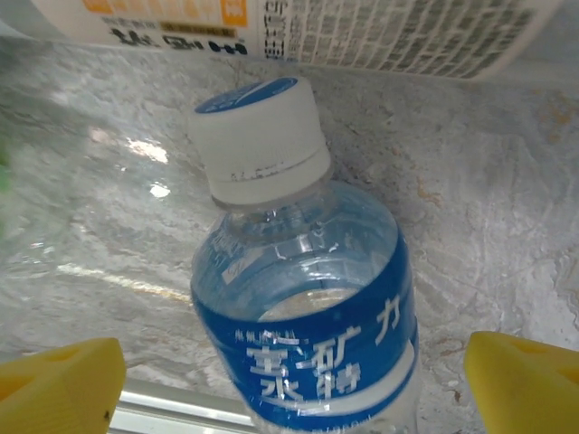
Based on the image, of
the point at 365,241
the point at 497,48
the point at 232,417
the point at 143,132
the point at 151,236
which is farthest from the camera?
the point at 232,417

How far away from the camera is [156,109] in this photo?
0.113 metres

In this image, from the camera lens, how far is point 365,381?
0.086 meters

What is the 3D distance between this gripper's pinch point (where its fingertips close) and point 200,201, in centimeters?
6.5

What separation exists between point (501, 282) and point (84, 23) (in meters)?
0.169

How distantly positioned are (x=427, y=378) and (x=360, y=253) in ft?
0.458

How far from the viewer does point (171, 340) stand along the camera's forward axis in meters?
0.169

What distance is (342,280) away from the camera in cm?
8.1

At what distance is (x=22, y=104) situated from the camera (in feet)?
0.365

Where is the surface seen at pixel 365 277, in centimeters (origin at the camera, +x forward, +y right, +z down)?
(8.1, 1.7, 1.4)

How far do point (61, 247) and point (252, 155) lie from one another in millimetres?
108

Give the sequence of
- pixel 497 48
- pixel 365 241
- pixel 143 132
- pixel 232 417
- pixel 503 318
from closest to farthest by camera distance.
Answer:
1. pixel 497 48
2. pixel 365 241
3. pixel 143 132
4. pixel 503 318
5. pixel 232 417

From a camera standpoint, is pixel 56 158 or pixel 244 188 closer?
pixel 244 188

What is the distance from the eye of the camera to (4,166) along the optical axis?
0.122m

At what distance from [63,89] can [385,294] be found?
0.372 feet

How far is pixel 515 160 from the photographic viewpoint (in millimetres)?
124

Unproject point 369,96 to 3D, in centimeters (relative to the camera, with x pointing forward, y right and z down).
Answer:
(11.2, 2.5, -3.9)

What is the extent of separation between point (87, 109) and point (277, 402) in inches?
4.16

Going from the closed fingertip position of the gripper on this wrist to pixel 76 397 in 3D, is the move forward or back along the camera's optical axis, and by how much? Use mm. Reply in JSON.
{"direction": "back", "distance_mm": 18}

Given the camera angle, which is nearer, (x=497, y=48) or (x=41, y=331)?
(x=497, y=48)

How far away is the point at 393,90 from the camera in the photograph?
112 millimetres

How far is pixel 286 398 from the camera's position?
88 millimetres

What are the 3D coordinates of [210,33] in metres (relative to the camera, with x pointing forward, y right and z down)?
(0.062, -0.014, -0.032)

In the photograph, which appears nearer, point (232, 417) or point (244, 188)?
point (244, 188)

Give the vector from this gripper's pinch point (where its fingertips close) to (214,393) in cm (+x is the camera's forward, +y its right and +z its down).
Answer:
(9.8, -4.2, 6.1)

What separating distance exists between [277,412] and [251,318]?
0.031m

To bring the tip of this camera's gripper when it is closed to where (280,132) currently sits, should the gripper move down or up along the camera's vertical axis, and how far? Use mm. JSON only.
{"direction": "up", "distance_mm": 54}
